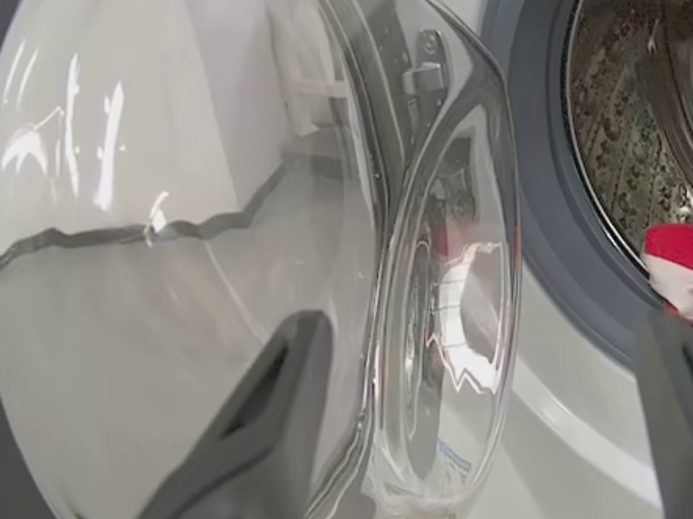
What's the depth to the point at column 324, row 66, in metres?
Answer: 0.273 metres
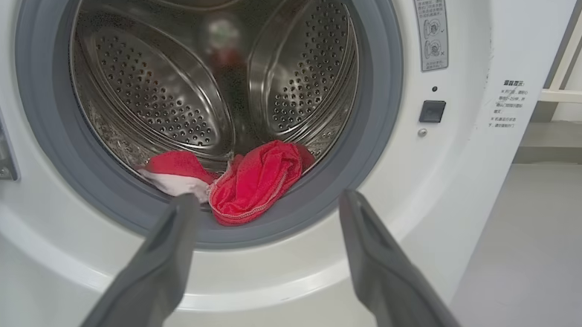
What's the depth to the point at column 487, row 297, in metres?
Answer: 0.764 metres
